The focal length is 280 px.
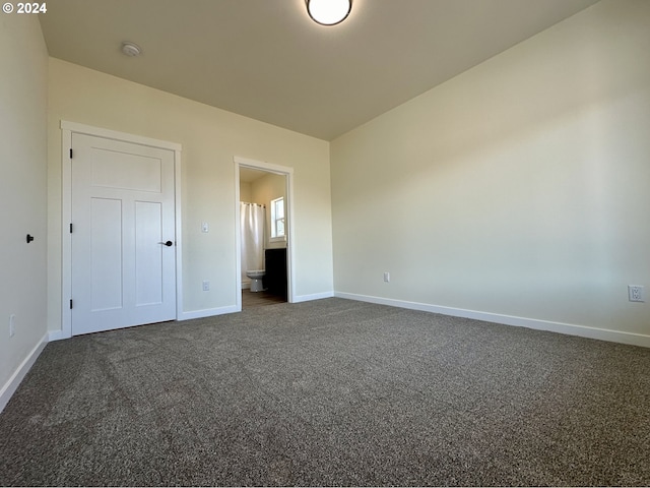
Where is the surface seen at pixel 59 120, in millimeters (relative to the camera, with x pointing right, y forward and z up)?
(-2389, 2479, 1110)

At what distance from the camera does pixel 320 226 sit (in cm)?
434

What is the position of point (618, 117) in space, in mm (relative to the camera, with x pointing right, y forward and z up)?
(2102, 1977, 907)

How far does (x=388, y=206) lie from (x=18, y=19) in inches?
134

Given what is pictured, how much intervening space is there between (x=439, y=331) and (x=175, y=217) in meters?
2.91

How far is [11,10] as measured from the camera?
1515mm

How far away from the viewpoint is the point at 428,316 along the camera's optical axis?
292 cm

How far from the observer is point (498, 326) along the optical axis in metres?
2.47

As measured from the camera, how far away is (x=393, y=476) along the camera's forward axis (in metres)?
0.84

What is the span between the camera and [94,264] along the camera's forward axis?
8.53 feet

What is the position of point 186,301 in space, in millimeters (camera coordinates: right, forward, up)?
(-1547, 3074, -640)

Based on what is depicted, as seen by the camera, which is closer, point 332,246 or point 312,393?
point 312,393

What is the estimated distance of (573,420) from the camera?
1098mm

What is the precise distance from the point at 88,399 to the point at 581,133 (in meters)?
3.60

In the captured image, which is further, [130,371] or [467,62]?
[467,62]

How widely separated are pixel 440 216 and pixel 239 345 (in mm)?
2393

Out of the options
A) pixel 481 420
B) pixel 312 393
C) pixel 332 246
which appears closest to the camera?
pixel 481 420

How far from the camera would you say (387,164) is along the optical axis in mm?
3598

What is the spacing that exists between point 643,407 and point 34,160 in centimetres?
377

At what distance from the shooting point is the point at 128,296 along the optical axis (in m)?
2.76

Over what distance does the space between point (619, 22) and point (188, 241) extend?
13.6 ft

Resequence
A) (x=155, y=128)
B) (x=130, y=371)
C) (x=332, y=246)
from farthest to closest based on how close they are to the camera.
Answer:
(x=332, y=246) → (x=155, y=128) → (x=130, y=371)

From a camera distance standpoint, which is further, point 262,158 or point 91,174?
point 262,158
